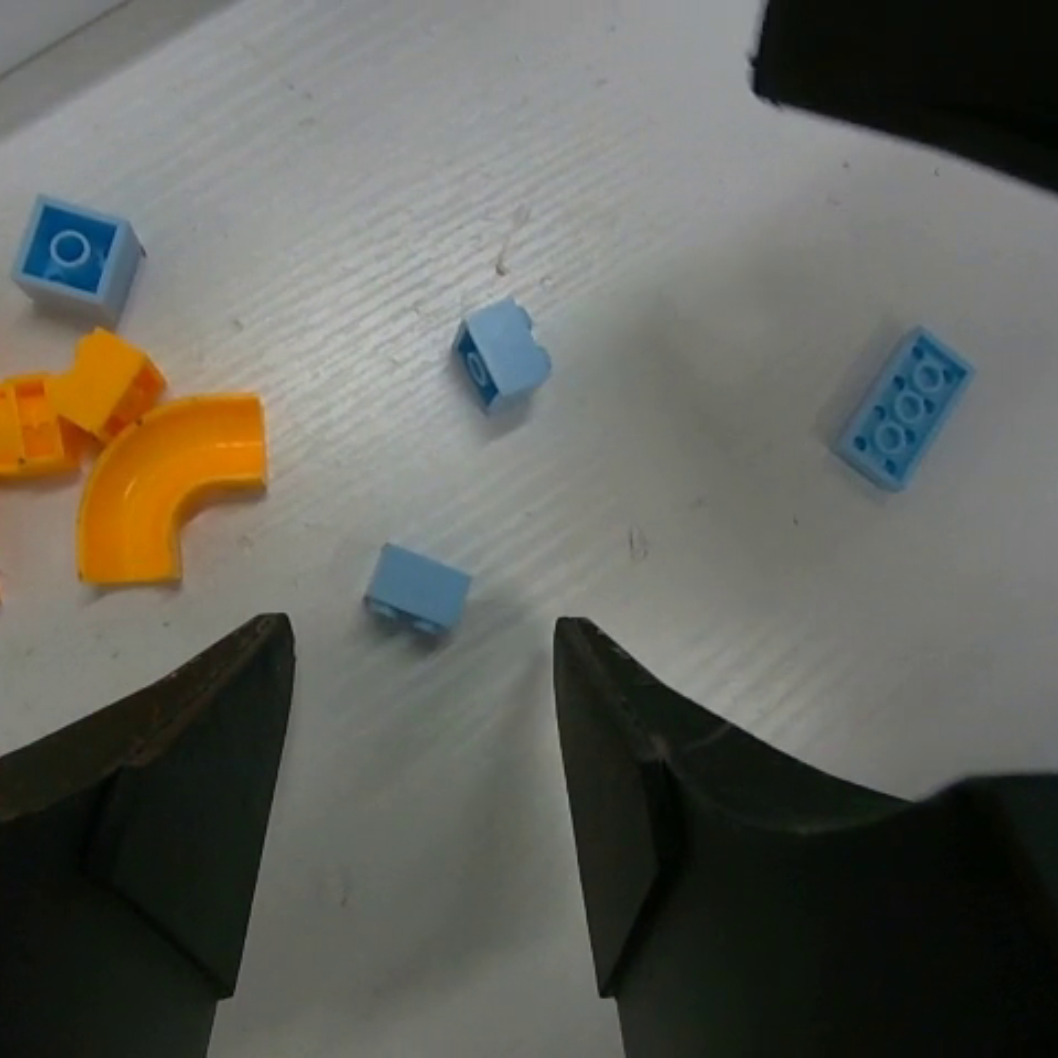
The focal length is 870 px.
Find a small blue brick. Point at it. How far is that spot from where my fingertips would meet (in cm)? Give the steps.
Where the fingertips would meet: pixel (433, 635), depth: about 14.9 cm
Small blue brick: pixel (926, 375), depth: about 17.9 cm
Forward = object depth - fingertip depth = 17.9 - 14.9 = 3.0 cm
Right of the fingertips: about 10.2 cm
Down from the fingertips: about -5.1 cm
Straight-line distance = sqrt(forward^2 + right^2 + down^2) = sqrt(3.0^2 + 10.2^2 + (-5.1)^2) = 11.8 cm
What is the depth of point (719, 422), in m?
0.17
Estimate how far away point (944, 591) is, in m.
0.18
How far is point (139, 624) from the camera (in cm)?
15.4
